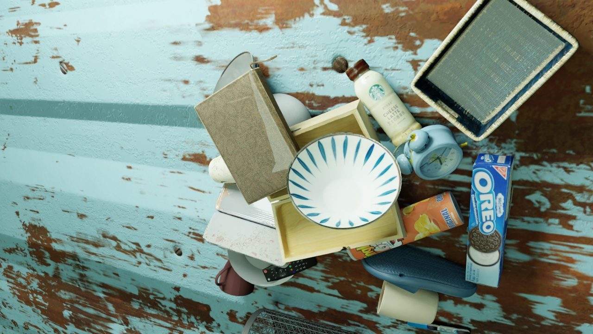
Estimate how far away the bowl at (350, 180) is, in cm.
68.5
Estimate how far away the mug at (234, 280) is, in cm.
102.8
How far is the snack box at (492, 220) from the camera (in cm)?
72.6
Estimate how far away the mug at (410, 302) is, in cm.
85.0
